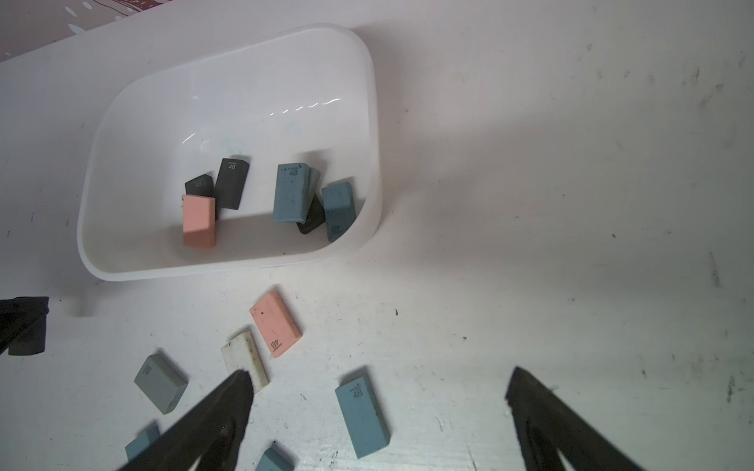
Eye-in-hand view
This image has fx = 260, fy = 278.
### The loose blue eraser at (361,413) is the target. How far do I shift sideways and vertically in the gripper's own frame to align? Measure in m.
Go 0.014 m left and 0.104 m down.

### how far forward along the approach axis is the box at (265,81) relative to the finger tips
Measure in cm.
The box at (265,81): 19.9 cm.

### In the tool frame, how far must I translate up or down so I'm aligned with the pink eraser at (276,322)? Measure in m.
You'd move 0.069 m down.

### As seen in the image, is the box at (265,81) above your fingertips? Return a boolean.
True.

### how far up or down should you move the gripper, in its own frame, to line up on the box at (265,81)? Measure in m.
Move 0.095 m up.

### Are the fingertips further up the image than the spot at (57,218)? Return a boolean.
False.

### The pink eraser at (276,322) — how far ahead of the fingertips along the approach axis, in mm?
Around 99 mm forward.

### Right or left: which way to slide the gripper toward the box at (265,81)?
Looks like left.

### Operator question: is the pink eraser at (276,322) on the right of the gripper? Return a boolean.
false

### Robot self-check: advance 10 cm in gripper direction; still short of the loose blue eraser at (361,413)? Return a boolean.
false

